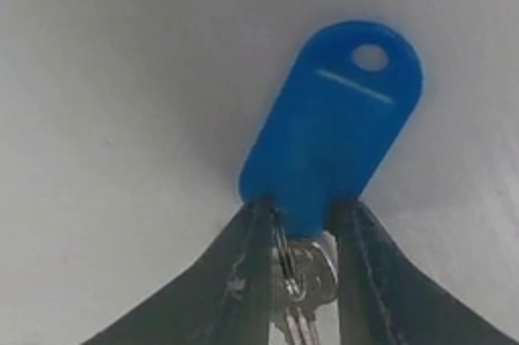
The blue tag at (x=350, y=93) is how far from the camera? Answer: 0.134 meters.
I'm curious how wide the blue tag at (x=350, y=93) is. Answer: 0.022 meters.
